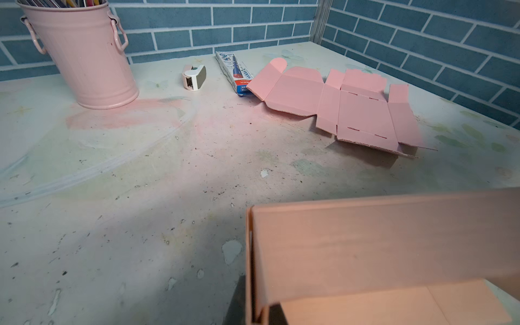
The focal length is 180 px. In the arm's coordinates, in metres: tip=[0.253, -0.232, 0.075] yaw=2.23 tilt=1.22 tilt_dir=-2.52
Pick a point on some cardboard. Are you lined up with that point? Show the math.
Cardboard: at (367, 121)
Going straight down, the gripper lands at: (241, 310)
Offset right in the picture ≈ 0.228 m
Offset up in the picture ≈ 0.279 m
Picture right, in the arm's axes = (cos(yaw), sin(yaw)) = (cos(2.23), sin(2.23)) = (-0.612, 0.790)
Picture up, in the arm's axes = (-sin(yaw), cos(yaw)) = (-0.790, -0.612)
Move = offset right × picture right + offset up × picture up = 0.228 × (-0.612, 0.790) + 0.279 × (-0.790, -0.612) = (-0.360, 0.009) m
Goal = tip + move = (0.253, -0.232) + (-0.360, 0.009) = (-0.107, -0.223) m
Length of the move = √((-0.360)² + 0.009²) = 0.360 m
Lined up (within 0.02 m)? 0.360 ≥ 0.02, so no
